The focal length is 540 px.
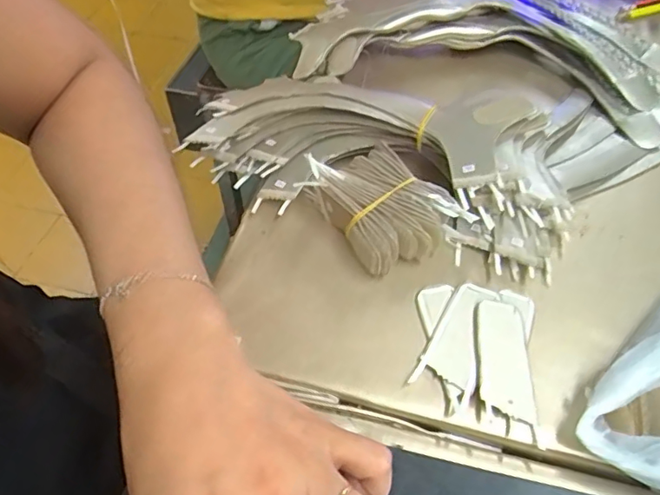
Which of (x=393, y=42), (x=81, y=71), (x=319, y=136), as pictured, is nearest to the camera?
(x=81, y=71)

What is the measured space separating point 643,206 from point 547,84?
0.159 meters

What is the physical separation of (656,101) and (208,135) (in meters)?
0.356

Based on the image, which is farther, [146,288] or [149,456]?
[146,288]

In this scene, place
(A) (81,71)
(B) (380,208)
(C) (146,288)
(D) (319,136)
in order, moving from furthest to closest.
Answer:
(D) (319,136) > (B) (380,208) > (A) (81,71) > (C) (146,288)

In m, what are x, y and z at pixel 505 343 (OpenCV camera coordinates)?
(0.103, 0.056, 0.316)

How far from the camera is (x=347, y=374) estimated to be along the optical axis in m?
0.310

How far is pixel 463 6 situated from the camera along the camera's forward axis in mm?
470

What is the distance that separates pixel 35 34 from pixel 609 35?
44.9 centimetres

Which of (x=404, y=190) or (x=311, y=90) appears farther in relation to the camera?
(x=311, y=90)

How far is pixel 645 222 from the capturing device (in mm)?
373

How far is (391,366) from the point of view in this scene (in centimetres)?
31.2

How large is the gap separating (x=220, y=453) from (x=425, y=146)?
0.266 metres

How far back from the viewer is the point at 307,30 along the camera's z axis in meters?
0.515

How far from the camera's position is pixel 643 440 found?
0.857 ft

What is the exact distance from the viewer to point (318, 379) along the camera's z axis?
0.309 metres

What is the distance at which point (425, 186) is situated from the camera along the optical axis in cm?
35.1

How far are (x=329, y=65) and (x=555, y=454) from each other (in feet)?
1.095

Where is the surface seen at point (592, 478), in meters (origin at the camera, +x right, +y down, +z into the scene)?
(0.138, 0.122, 0.282)

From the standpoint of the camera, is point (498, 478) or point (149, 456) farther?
point (498, 478)

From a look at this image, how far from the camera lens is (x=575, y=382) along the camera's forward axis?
0.985ft

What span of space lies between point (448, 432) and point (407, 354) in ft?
0.156

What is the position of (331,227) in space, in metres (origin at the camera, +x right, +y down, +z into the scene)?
(0.001, -0.014, 0.374)
